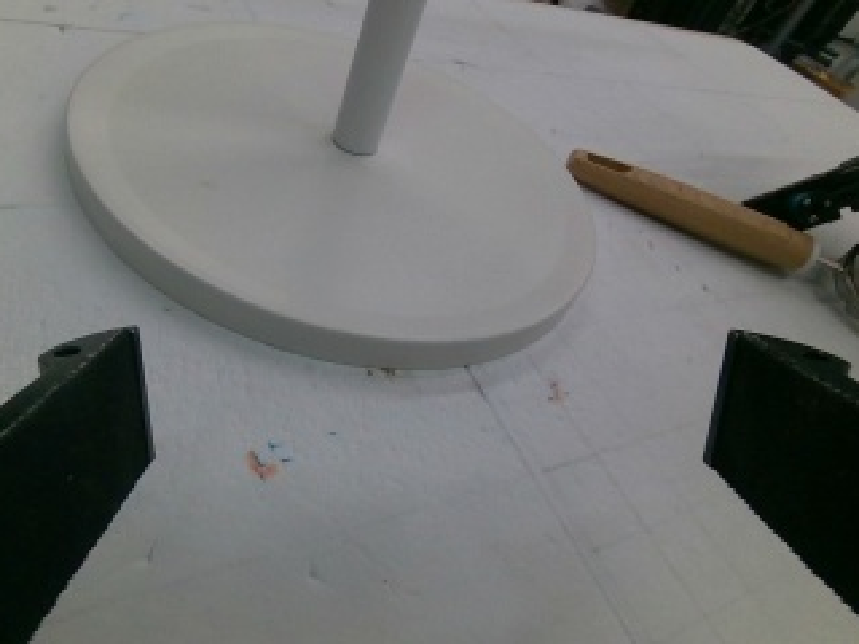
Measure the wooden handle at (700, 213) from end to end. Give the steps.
Actual size: about 12.7 cm
Edge pixels: (571, 162), (812, 259)
Size in the image = sqrt((812 - 571)^2 + (259 - 162)^2) = 260 px
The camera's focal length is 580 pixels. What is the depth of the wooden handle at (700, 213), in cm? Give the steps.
Distance = focal length * actual size / size in the image = 580 * 12.7 / 260 = 28.3 cm
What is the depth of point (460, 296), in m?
0.19
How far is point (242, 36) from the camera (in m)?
0.28
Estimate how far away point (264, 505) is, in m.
0.14
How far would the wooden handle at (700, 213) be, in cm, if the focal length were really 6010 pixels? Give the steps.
Distance = focal length * actual size / size in the image = 6010 * 12.7 / 260 = 293.6 cm
